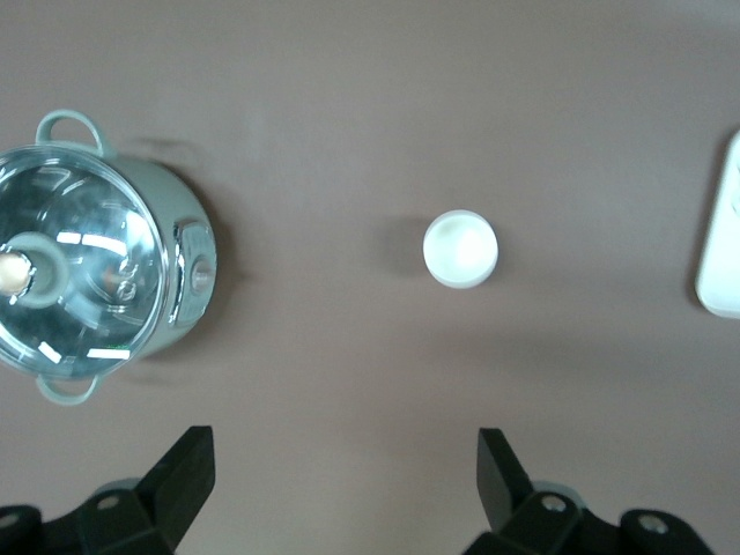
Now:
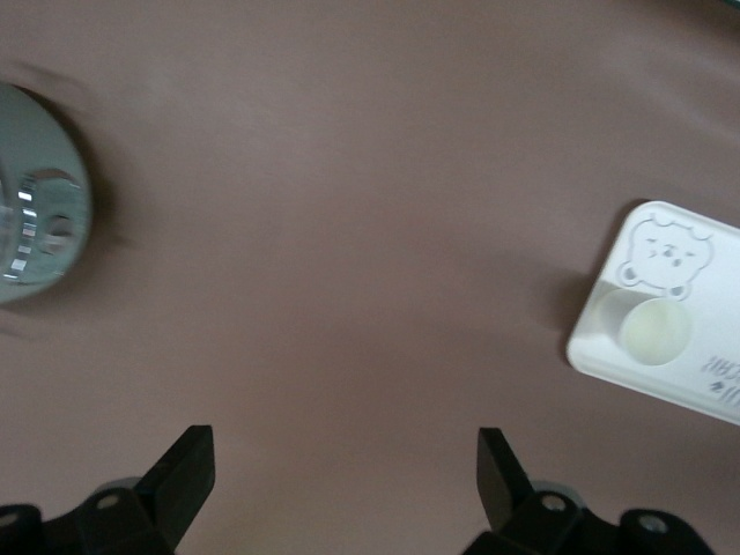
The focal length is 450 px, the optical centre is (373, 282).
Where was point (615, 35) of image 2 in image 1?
out of view
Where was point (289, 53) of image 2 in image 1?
[369, 72]
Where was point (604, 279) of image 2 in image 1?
[721, 212]
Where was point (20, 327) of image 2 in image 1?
[166, 376]
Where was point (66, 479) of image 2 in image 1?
[226, 515]
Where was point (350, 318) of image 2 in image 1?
[471, 305]
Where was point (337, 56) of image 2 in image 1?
[412, 63]
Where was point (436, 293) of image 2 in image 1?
[550, 263]
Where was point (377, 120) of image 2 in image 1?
[461, 113]
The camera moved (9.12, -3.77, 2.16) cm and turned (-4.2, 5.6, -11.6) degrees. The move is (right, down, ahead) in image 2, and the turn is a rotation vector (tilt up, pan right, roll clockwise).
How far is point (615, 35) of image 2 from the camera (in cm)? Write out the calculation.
Same point in image 1: out of view, so can't triangulate
Estimated depth ≈ 48.2 cm
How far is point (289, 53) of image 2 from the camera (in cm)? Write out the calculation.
Same point in image 1: (369, 72)
Lens distortion: small
With the camera's turn undone = (369, 72) rotated by (4.2, -5.6, 11.6) degrees = (372, 29)
Disparity in x = 372 − 289 = 83 px
Pixels from centre = 372 − 373 = -1 px
Depth = (focal length × move right − pixels from centre × move ahead) ÷ disparity = (450 × 9.12 − (-1) × 2.16) ÷ 83 = (4104 − (-2.16)) ÷ 83 = 4106.16 ÷ 83 = 49.5 cm
